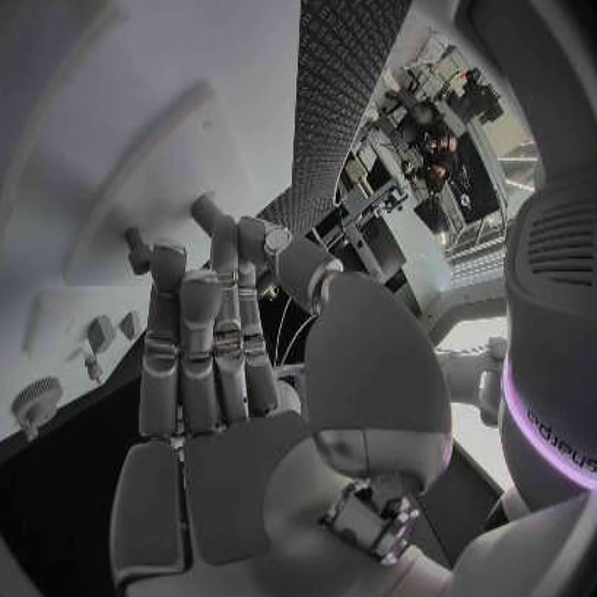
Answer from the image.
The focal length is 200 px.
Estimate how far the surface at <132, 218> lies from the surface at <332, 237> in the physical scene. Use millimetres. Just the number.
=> 1251
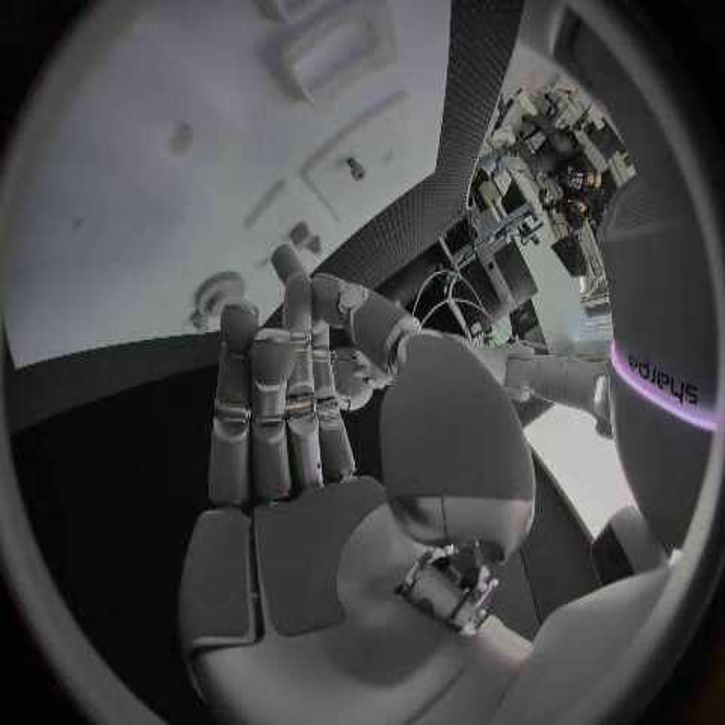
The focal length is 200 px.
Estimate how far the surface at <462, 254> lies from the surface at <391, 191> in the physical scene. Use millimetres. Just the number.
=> 1112
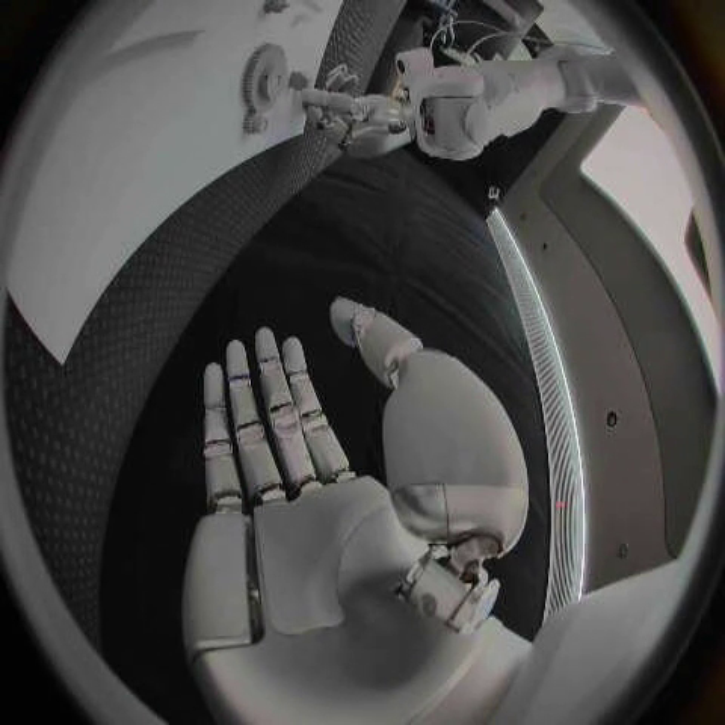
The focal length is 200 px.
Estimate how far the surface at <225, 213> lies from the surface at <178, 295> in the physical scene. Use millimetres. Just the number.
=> 93
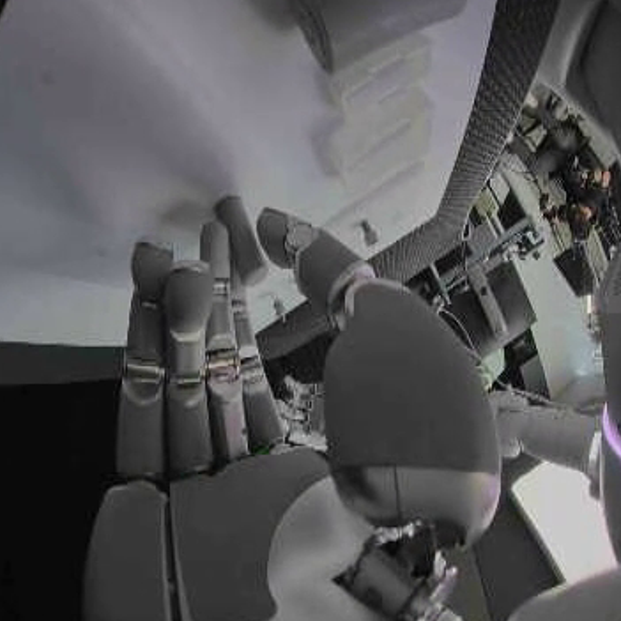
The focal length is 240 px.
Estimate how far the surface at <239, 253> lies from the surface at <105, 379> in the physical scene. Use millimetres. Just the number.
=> 332
